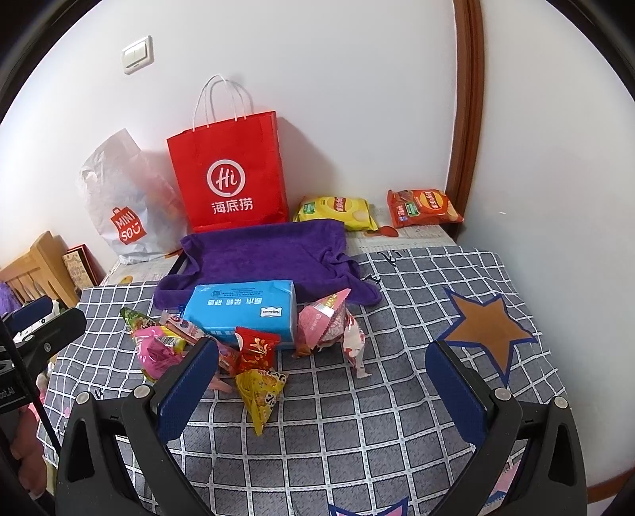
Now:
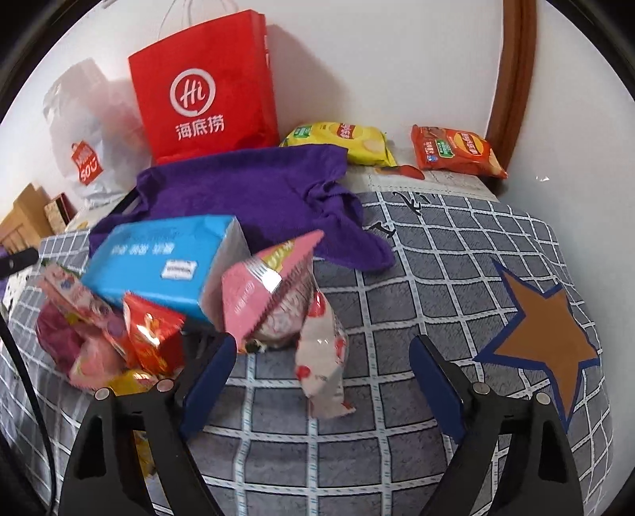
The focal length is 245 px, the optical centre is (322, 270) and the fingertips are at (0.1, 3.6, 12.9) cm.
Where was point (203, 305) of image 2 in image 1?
[291, 328]
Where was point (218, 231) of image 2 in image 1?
[285, 289]
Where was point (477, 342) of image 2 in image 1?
[433, 335]
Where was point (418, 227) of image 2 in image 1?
[394, 275]
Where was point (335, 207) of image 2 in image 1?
[345, 270]
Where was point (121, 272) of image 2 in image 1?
[223, 316]
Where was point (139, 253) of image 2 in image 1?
[235, 304]
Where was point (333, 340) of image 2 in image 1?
[360, 337]
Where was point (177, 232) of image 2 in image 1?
[258, 290]
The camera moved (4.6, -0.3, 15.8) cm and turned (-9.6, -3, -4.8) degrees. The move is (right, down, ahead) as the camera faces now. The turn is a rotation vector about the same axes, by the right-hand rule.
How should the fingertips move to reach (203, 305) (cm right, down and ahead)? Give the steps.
In image 1: (291, 328)
Lens distortion: too large to triangulate
Depth by eye ≈ 13.5 cm
Right of the camera ≈ -7.2 cm
Down from the camera ≈ 2.1 cm
From the fingertips = (right, down, depth) - fingertips = (-7.2, 2.1, 13.5) - (0.1, 3.6, 12.9) = (-7.3, -1.5, 0.6) cm
Would the fingertips close on that exact spot? no
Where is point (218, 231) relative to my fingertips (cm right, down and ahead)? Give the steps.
In image 1: (285, 289)
Lens distortion: too large to triangulate
Depth by eye ≈ 16.9 cm
Right of the camera ≈ -7.7 cm
Down from the camera ≈ -2.9 cm
From the fingertips = (right, down, depth) - fingertips = (-7.7, -2.9, 16.9) - (0.1, 3.6, 12.9) = (-7.8, -6.5, 4.0) cm
Would the fingertips close on that exact spot? no
